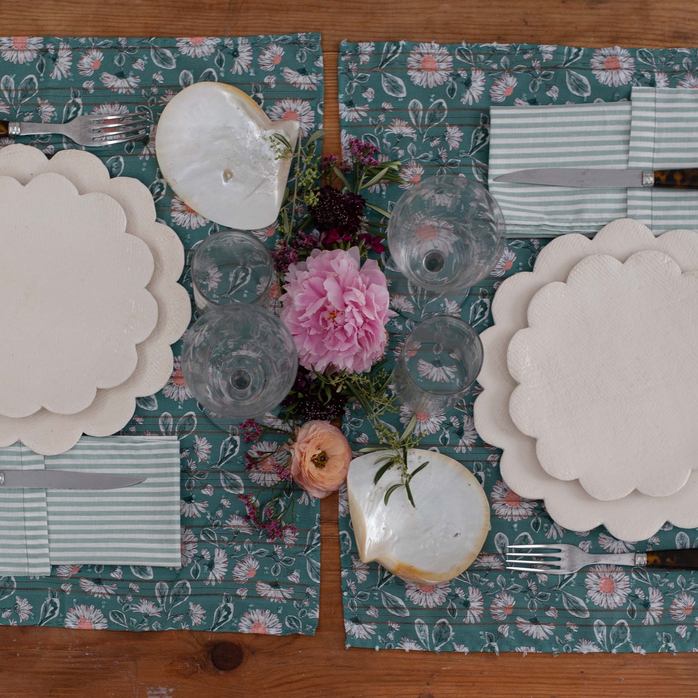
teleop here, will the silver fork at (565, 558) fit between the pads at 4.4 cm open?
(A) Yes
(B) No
(A)
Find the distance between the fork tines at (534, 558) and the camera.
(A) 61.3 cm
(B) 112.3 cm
(A)
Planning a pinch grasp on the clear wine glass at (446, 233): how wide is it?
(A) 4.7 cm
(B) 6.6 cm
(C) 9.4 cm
(C)
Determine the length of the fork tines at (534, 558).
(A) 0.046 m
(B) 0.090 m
(A)
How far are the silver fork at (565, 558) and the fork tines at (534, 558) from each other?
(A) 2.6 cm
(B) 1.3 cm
(A)
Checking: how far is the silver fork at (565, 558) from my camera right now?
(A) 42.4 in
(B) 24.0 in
(B)
